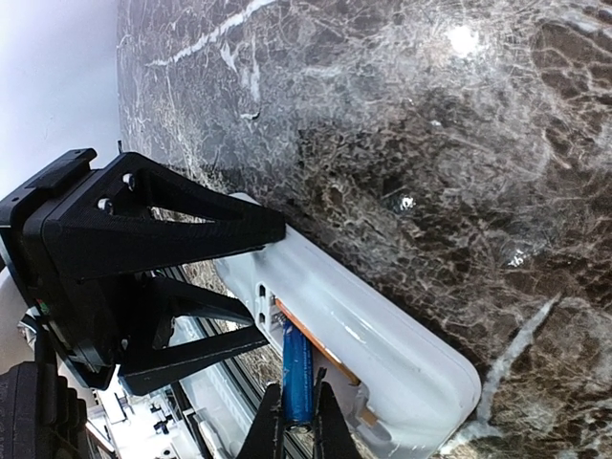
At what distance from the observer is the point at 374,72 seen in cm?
7.7

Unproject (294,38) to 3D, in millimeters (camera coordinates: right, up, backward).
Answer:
(-1, 65, -98)

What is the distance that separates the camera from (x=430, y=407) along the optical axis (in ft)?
0.22

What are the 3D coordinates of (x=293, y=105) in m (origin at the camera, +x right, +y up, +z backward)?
(-0.001, 0.043, -0.108)

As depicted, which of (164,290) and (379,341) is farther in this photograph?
(164,290)

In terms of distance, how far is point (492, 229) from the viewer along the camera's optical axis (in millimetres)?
63

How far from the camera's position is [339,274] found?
0.321ft

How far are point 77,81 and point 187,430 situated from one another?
943 mm

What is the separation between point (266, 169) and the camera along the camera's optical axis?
0.435ft

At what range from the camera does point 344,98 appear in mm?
88

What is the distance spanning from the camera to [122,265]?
0.09 m

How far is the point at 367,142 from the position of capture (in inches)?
3.39

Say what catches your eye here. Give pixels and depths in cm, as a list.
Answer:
- remote (382, 325): 8.1 cm
- blue battery (296, 368): 10.0 cm

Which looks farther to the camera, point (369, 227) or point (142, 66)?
point (142, 66)

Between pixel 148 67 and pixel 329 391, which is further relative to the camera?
pixel 148 67

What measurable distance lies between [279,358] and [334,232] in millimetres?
97

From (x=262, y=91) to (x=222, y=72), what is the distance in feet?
0.13

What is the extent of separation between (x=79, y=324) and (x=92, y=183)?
0.170 feet
